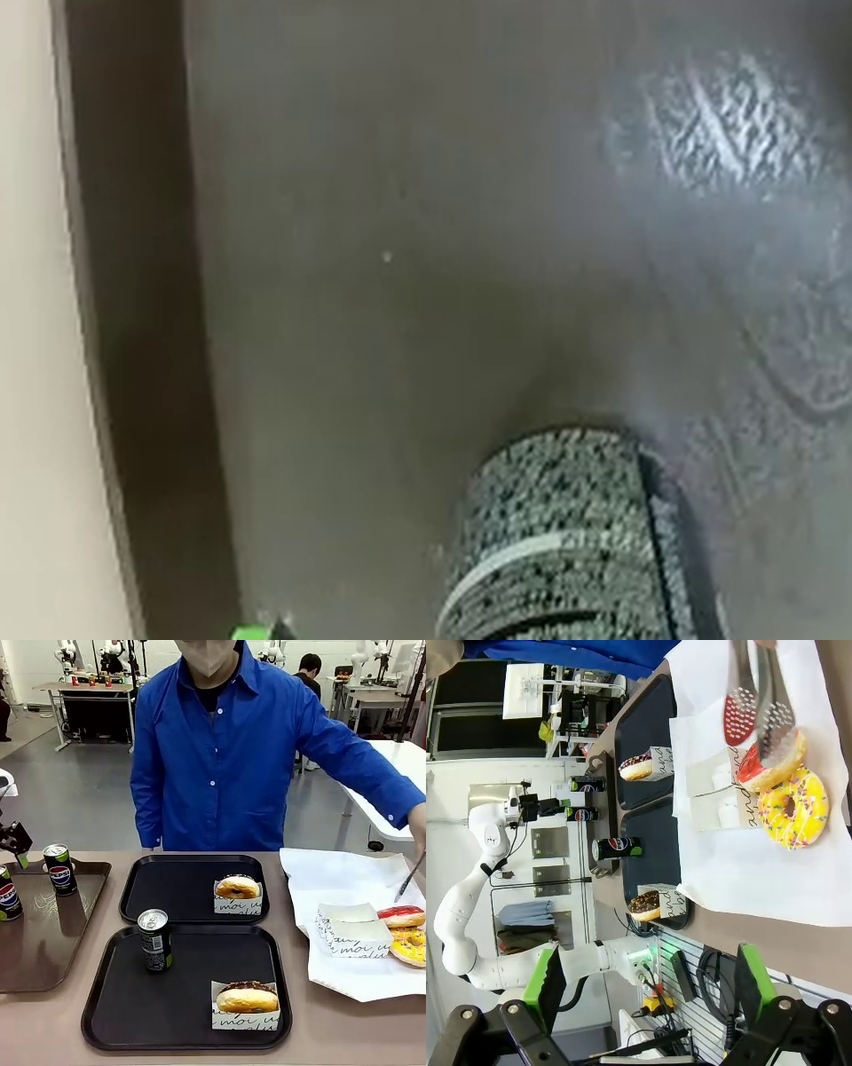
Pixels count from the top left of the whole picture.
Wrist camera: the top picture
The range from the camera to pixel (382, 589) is 26.5 cm.
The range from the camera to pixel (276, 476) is 25.8 cm.
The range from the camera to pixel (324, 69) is 23.0 cm.
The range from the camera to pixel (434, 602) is 26.5 cm.
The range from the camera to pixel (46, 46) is 23.4 cm.
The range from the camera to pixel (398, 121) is 23.2 cm.
